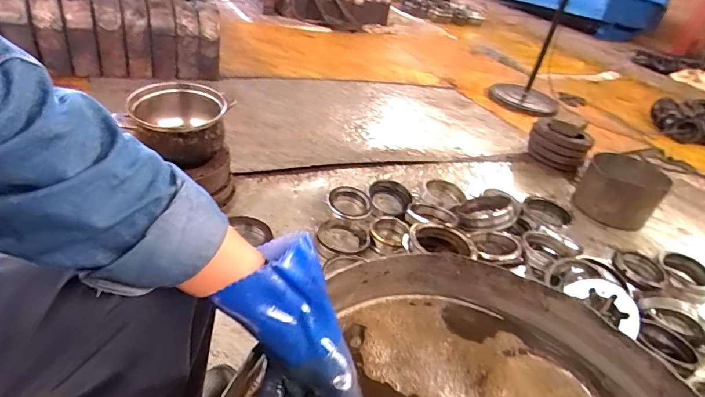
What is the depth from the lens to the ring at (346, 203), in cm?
123.5
